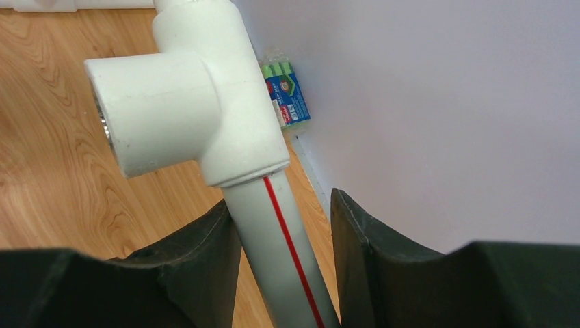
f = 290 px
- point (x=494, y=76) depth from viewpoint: 34.3 cm
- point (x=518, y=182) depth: 37.0 cm
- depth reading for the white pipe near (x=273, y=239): 10.9 cm
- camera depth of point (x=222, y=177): 10.8 cm
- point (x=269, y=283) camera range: 11.1 cm
